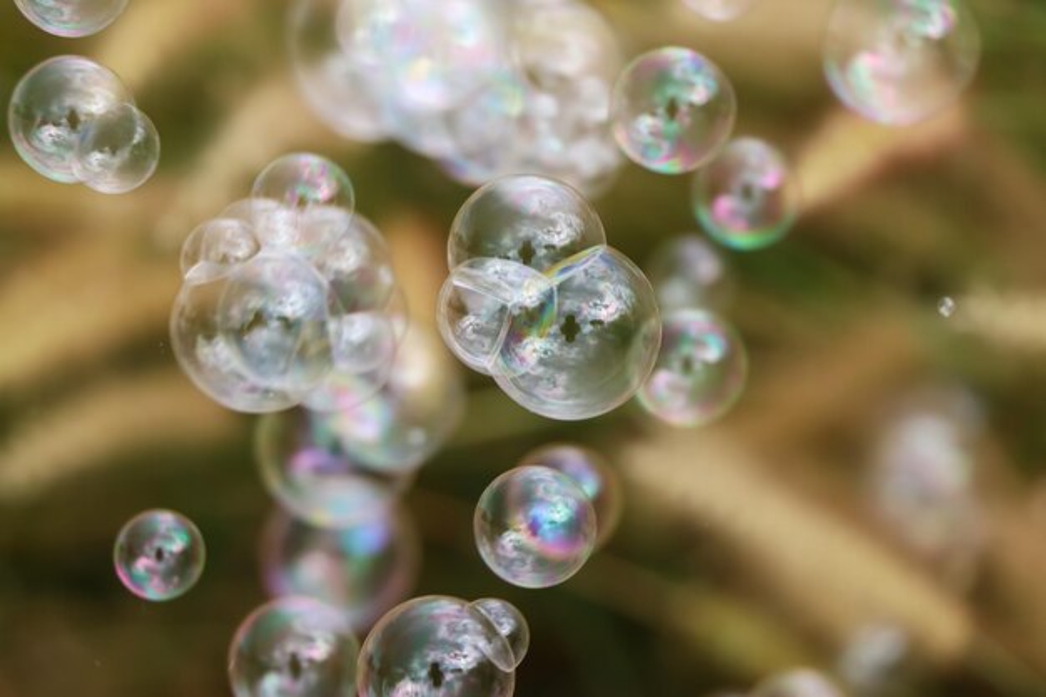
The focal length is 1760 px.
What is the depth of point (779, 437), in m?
0.436
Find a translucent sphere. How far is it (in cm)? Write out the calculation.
Position in the image: (585, 340)
Edge pixels: (530, 410), (639, 269)
Size in the image = sqrt((639 - 530)^2 + (410 - 269)^2) = 178 px
Physical size ≈ 3.0 cm
Distance = focal length * physical size / size in the image = 1760 * 3.0 / 178 = 29.7 cm
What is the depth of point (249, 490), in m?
0.428
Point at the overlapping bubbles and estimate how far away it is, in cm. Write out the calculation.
Position in the image: (547, 300)
Edge pixels: (475, 193), (615, 407)
Size in the image = sqrt((615 - 475)^2 + (407 - 193)^2) = 256 px
Physical size ≈ 4.4 cm
Distance = focal length * physical size / size in the image = 1760 * 4.4 / 256 = 30.3 cm
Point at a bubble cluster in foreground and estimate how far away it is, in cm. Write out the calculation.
Position in the image: (82, 126)
Edge pixels: (19, 82), (151, 174)
Size in the image = sqrt((151 - 19)^2 + (174 - 82)^2) = 161 px
Physical size ≈ 3.1 cm
Distance = focal length * physical size / size in the image = 1760 * 3.1 / 161 = 33.9 cm
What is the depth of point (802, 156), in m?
0.435
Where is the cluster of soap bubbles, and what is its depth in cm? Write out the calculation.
Position in the image: (288, 295)
Edge pixels: (264, 412), (311, 154)
Size in the image = sqrt((311 - 264)^2 + (412 - 154)^2) = 262 px
Physical size ≈ 5.2 cm
Distance = focal length * physical size / size in the image = 1760 * 5.2 / 262 = 34.9 cm
